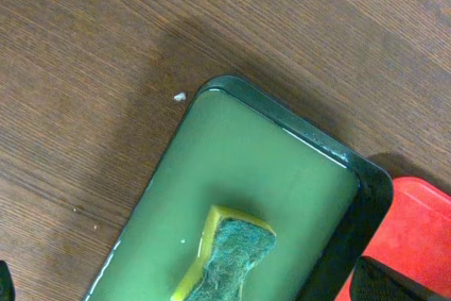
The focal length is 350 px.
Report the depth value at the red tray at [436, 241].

Roughly 34.3 centimeters

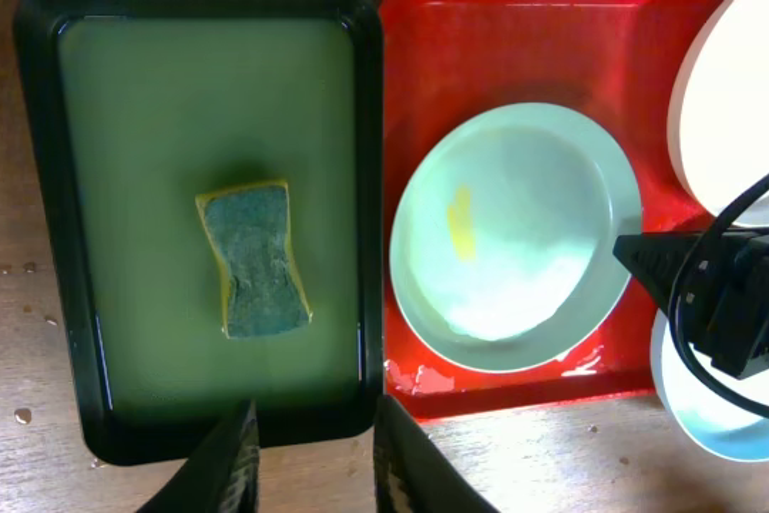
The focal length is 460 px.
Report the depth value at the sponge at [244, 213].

Roughly 27.4 centimeters

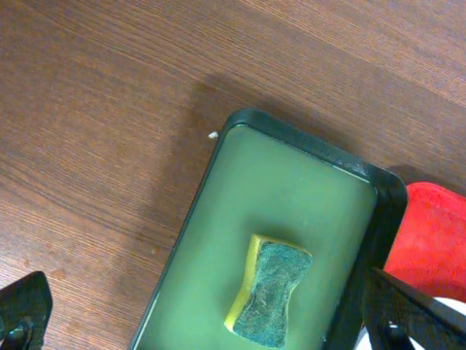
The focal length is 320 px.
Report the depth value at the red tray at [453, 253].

Roughly 33.7 centimeters

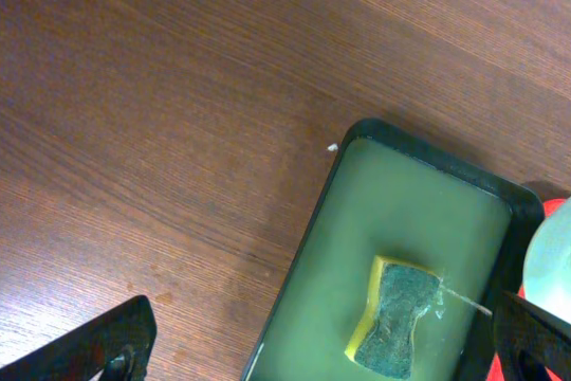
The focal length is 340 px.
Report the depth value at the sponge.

Roughly 29.0 centimeters

